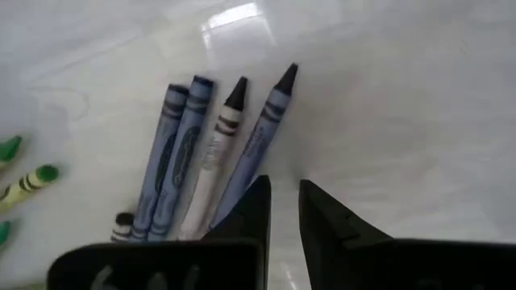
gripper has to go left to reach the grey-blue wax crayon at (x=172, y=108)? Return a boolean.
true
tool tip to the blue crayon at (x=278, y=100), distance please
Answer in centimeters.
3.7 centimeters
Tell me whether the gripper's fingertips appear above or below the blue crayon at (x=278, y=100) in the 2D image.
below
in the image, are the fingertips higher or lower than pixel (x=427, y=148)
lower
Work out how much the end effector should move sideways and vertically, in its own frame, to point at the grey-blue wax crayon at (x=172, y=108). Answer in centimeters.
left 4.6 centimeters, up 3.3 centimeters
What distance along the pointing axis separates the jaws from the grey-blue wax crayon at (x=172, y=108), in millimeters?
7 millimeters
